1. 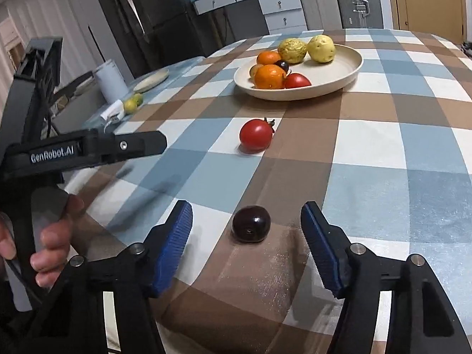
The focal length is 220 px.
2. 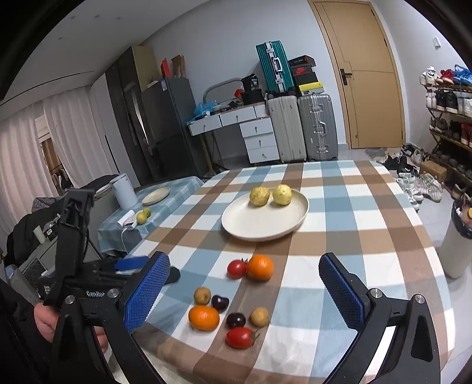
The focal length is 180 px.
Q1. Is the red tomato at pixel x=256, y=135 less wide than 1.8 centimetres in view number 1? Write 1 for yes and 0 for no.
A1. 0

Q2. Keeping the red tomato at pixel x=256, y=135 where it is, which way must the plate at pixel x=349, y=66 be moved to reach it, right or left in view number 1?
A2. left

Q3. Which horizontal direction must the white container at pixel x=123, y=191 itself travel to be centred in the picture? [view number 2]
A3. right

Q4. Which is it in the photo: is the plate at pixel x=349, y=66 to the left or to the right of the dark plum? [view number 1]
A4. right

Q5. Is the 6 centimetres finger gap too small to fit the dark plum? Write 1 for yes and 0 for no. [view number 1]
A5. 0

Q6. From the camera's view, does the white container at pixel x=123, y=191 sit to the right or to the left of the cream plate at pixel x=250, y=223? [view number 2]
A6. left

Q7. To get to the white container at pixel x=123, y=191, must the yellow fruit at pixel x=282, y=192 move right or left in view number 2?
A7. left

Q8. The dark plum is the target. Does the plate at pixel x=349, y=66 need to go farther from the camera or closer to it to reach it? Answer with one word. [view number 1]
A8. closer

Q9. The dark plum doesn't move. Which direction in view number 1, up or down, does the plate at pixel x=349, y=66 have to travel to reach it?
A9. down

